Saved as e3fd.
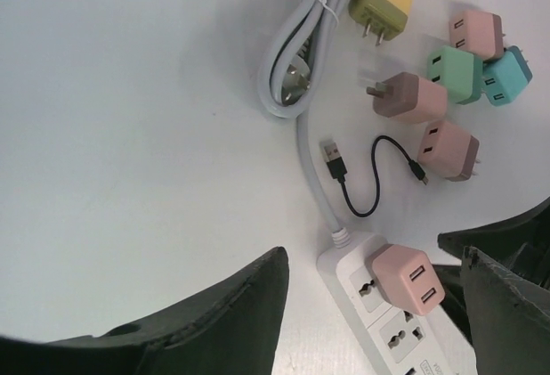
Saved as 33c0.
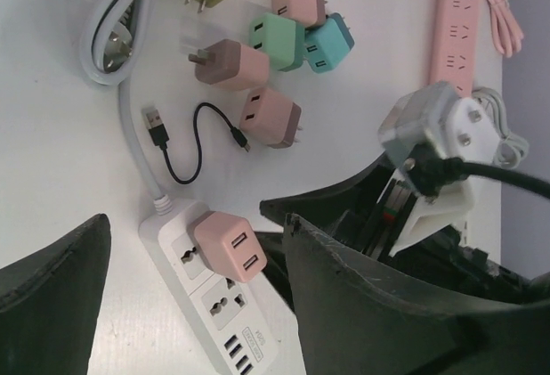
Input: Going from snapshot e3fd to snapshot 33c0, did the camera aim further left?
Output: no
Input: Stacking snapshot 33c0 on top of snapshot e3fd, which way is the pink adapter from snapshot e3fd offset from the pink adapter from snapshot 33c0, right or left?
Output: right
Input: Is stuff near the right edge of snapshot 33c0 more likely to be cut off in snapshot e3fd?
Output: yes
